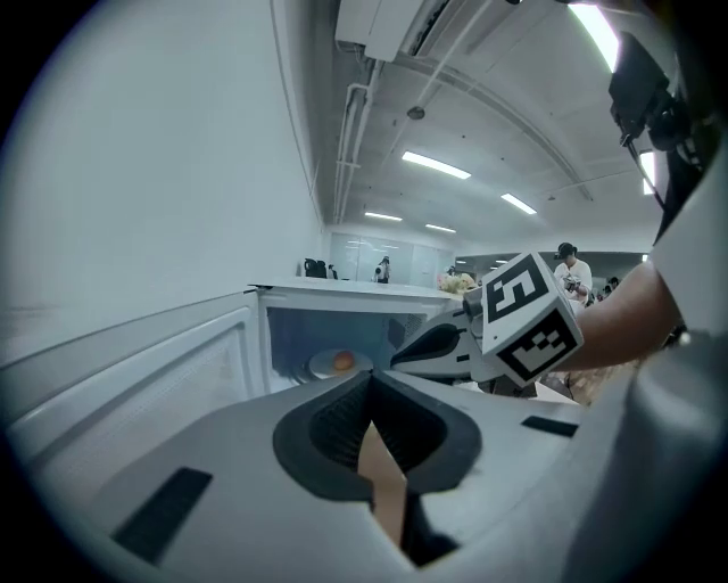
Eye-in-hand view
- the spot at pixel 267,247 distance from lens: 1051 millimetres
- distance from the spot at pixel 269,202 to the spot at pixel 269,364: 1059 millimetres
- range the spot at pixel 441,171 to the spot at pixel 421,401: 4282 millimetres
